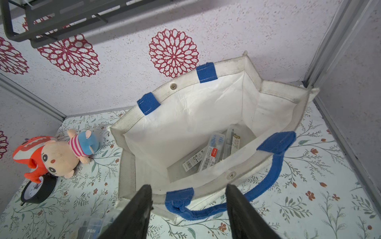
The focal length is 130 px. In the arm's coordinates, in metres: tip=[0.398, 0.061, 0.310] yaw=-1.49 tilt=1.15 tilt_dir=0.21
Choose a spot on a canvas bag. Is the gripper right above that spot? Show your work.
Canvas bag: at (185, 115)
Going straight down, the gripper lands at: (223, 220)
Gap right in the image ≈ -0.060 m
Gap up in the image ≈ 0.204 m
Image right, in the arm's axes = (cos(yaw), sin(yaw)) = (cos(-1.49), sin(-1.49)) = (0.081, -0.997)
Image up, in the arm's axes = (-sin(yaw), cos(yaw)) = (0.997, 0.081)
Move = gap right * image right + gap up * image up = -0.060 * (0.081, -0.997) + 0.204 * (0.997, 0.081) = (0.199, 0.076) m
Goal = tip + move = (0.398, 0.061) + (0.199, 0.076) = (0.597, 0.137) m
Length of the move = sqrt(0.199^2 + 0.076^2) = 0.213 m
Lined up (within 0.02 m)? 0.213 >= 0.02, so no
